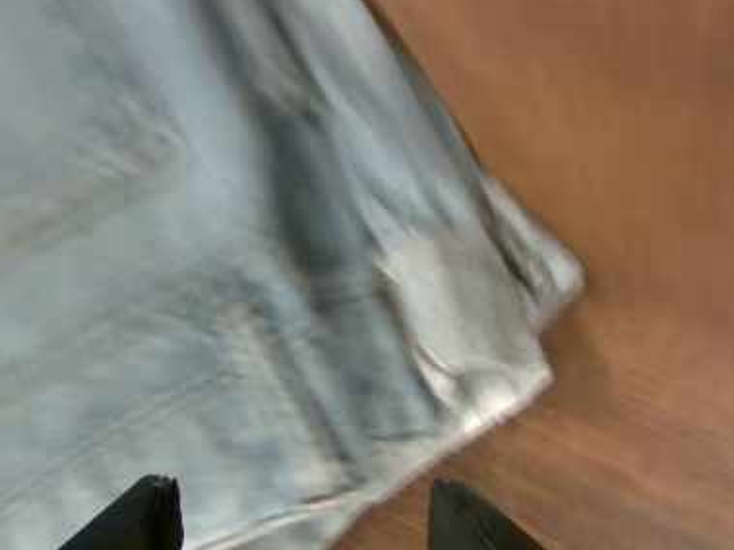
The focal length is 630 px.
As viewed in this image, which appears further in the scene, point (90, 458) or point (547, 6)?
point (90, 458)

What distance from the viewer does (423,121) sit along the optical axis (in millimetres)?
176

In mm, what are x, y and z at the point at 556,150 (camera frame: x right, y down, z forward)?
(49, -33, 171)

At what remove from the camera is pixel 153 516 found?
0.273 ft

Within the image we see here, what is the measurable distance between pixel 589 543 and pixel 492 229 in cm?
8.9

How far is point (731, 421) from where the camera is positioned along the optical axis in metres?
0.167

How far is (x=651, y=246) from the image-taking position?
0.168m

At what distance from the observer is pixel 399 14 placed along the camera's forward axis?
0.578 feet

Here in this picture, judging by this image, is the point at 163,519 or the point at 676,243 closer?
the point at 163,519

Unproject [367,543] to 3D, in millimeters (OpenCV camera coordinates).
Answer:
(0, 80, 187)

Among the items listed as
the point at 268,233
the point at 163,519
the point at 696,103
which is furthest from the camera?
the point at 268,233

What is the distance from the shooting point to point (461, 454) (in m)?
0.180

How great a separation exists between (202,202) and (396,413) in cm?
8.6

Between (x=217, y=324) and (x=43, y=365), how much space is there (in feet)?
0.222

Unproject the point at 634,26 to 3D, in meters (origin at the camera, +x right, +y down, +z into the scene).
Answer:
(0.067, -0.063, 0.165)

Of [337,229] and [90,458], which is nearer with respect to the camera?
[337,229]

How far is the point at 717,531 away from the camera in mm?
169

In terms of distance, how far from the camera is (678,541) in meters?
0.171

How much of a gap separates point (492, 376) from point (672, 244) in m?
0.057

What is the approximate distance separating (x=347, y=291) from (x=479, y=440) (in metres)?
0.056

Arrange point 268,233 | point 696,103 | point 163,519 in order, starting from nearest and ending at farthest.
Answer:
point 163,519 < point 696,103 < point 268,233

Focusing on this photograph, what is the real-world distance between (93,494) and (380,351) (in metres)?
0.111

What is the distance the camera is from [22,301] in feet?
0.672
